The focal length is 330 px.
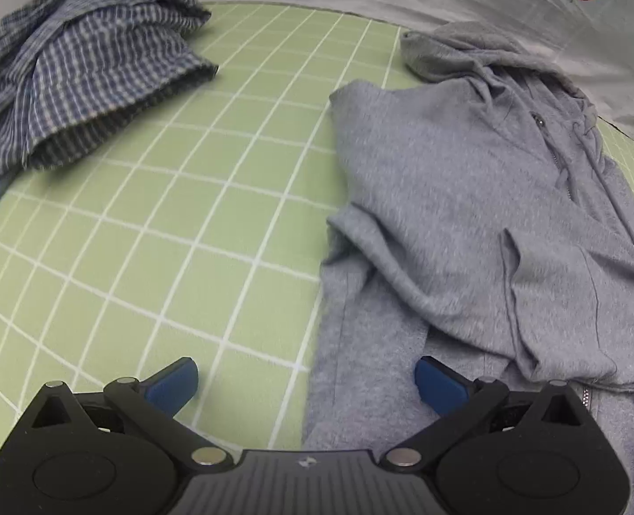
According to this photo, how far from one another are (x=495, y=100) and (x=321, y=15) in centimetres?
25.6

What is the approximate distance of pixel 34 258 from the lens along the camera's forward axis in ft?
0.554

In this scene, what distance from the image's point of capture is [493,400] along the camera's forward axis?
7.9 centimetres

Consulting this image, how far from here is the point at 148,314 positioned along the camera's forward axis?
15.8 centimetres

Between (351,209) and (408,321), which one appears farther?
(351,209)

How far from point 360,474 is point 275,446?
9.6 centimetres

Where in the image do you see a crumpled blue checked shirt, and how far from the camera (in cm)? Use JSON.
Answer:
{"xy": [68, 71], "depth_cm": 17.9}

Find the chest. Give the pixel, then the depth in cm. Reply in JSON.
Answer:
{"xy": [484, 262], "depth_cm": 16.1}

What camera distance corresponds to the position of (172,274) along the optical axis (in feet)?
0.557

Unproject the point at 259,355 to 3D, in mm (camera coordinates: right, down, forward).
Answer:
(-28, 47, 153)

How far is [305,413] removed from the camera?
0.463 ft

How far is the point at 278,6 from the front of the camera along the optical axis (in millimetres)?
361

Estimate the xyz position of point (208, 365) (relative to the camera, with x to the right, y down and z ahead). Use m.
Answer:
(-0.053, 0.052, 0.149)

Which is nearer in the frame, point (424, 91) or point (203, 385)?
point (203, 385)

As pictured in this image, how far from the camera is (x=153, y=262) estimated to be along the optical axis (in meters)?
0.173

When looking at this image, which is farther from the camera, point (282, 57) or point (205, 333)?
point (282, 57)

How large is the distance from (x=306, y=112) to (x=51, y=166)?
20.3cm

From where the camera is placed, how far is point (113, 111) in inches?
8.08

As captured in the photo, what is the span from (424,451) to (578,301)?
178 mm
